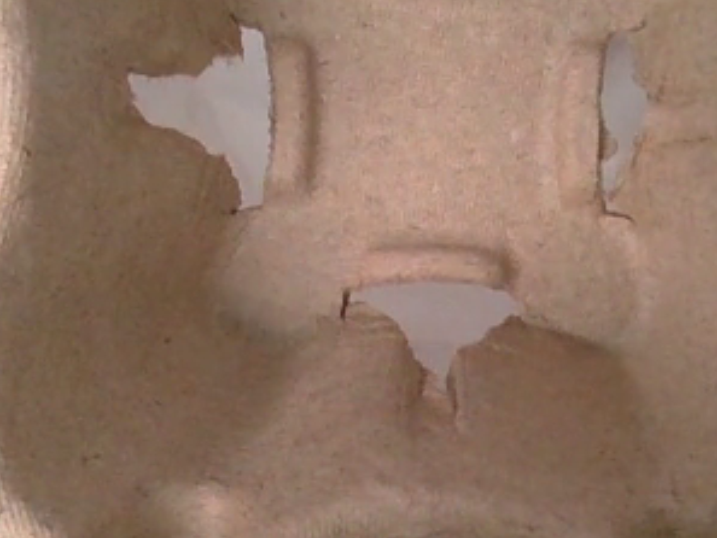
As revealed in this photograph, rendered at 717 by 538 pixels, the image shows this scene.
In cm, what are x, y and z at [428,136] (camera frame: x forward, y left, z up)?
(9.8, -0.7, 1.3)

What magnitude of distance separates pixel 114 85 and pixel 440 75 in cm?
3.1

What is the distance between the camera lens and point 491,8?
94mm

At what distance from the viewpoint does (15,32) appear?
78 mm

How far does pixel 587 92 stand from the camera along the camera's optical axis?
9.5cm

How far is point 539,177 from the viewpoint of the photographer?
97mm

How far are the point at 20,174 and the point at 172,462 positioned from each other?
0.031 metres

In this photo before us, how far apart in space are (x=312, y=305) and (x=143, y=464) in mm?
24

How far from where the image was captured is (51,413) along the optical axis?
8.7 centimetres

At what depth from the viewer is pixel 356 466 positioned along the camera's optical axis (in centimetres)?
8.7

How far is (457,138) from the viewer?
0.319 feet

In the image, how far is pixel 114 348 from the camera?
0.303ft

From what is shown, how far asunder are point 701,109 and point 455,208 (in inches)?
1.02

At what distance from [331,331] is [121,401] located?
23 mm

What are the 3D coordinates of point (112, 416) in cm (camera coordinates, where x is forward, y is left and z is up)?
(9.1, 2.3, -1.4)

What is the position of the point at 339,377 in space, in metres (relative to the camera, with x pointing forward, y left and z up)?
(0.096, 0.002, -0.011)

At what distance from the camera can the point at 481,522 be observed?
8.2 centimetres
